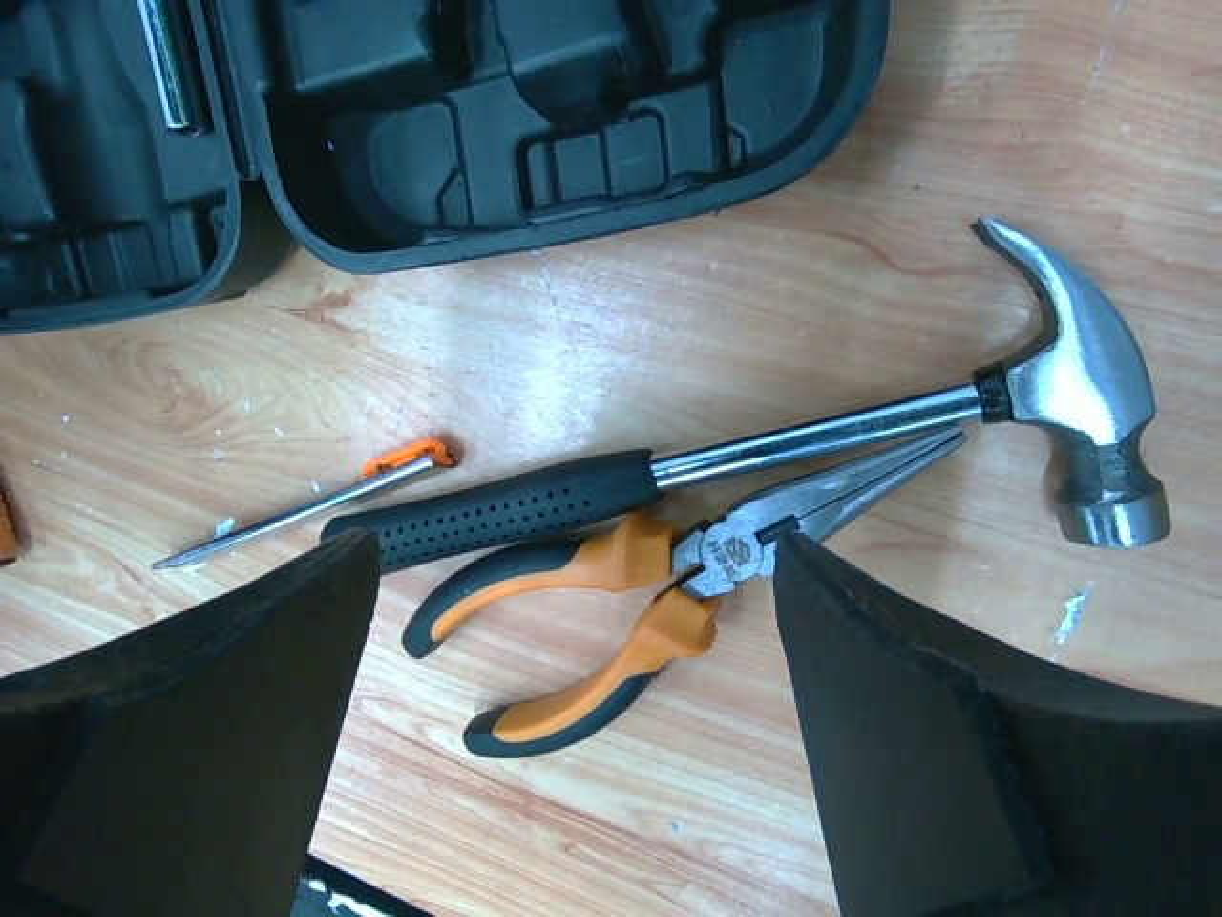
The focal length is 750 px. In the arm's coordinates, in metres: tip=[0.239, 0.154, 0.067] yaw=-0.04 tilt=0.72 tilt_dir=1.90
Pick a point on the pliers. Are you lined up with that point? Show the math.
Pliers: pixel (722, 553)
Spot straight below the gripper: (630, 498)
Error right in the image: about 0.024 m
Error up in the image: about -0.012 m
Image right, in the arm's axes = (cos(yaw), sin(yaw)) = (cos(-0.04), sin(-0.04)) = (0.999, -0.040)
Image up, in the arm's axes = (-sin(yaw), cos(yaw)) = (0.040, 0.999)
Move = error right * image right + error up * image up = 0.024 * (0.999, -0.040) + (-0.012) * (0.040, 0.999) = (0.023, -0.013) m
Goal = tip + move = (0.239, 0.154) + (0.023, -0.013) = (0.262, 0.141) m
Distance to move = sqrt(0.023^2 + (-0.013)^2) = 0.026 m
Lined up (within 0.02 m)? 0.026 >= 0.02, so no
